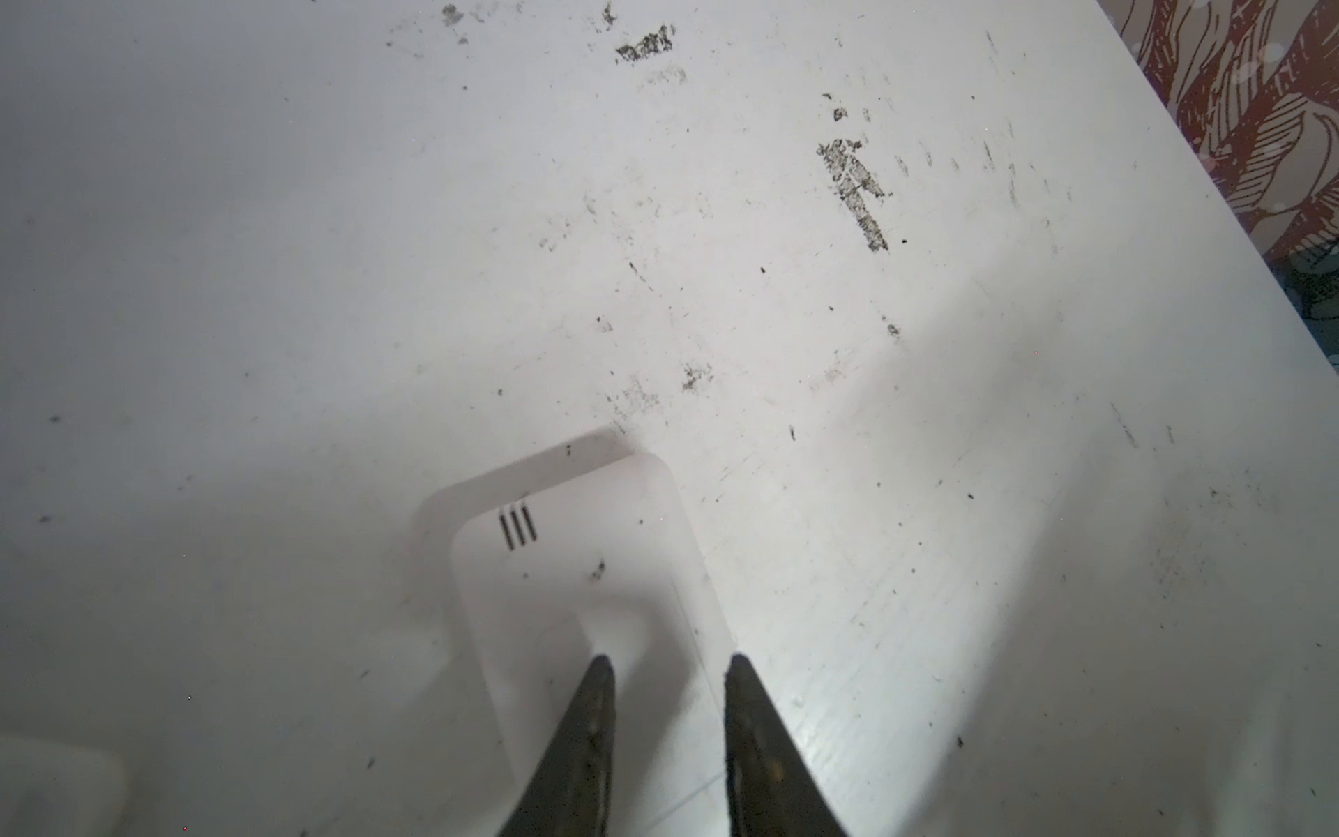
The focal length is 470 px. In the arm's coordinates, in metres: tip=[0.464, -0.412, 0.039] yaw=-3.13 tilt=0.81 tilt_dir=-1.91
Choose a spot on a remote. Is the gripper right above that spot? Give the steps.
Remote: at (579, 572)
Where the gripper would land: (650, 672)
Offset right in the picture ≈ -0.016 m
Offset up in the picture ≈ 0.019 m
Picture right, in the arm's axes = (cos(yaw), sin(yaw)) = (cos(-3.13), sin(-3.13)) = (-1.000, -0.012)
Picture up, in the arm's axes = (-sin(yaw), cos(yaw)) = (0.012, -1.000)
Move = offset right * picture right + offset up * picture up = -0.016 * (-1.000, -0.012) + 0.019 * (0.012, -1.000) = (0.016, -0.019) m
New position = tip + move = (0.464, -0.412) + (0.016, -0.019) = (0.480, -0.431) m
Distance to move = sqrt(0.016^2 + (-0.019)^2) = 0.025 m
Lined up (within 0.02 m)? 0.025 >= 0.02, so no
